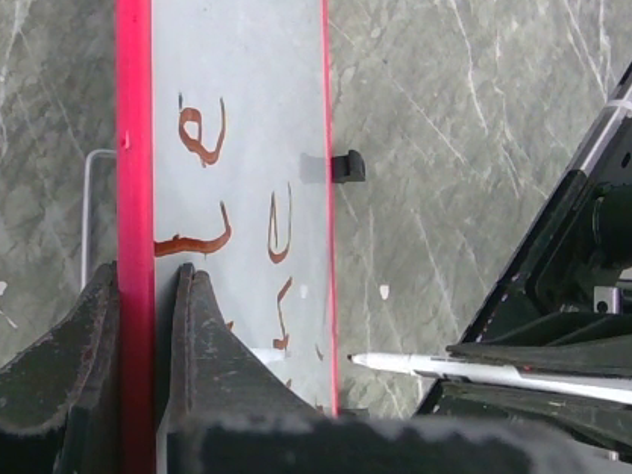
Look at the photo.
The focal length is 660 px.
- The surface at (x=73, y=68) is how far from the surface at (x=541, y=173)?
A. 70.5 cm
B. 10.1 cm
C. 19.3 cm
D. 36.9 cm
- D.
- Checking: how far is the surface at (x=111, y=341) from my camera right now?
A. 16.1 cm
B. 6.3 cm
C. 10.0 cm
- C.
- Checking: how far is the surface at (x=622, y=326) from my camera right now?
A. 257.3 cm
B. 32.2 cm
C. 128.7 cm
D. 64.4 cm
- B.
- is the camera less than 20 cm away from the surface at (x=541, y=173)
A. Yes
B. No
- B.
- Of the two, the surface at (x=481, y=90) and the surface at (x=73, y=68), which is closest to the camera?
A. the surface at (x=481, y=90)
B. the surface at (x=73, y=68)
- B.
- Camera distance of the surface at (x=97, y=132)?
A. 52.2 cm
B. 82.2 cm
C. 33.2 cm
D. 21.1 cm
- C.
- i need the depth for the surface at (x=252, y=323)
A. 10.7 cm
B. 20.7 cm
- B.
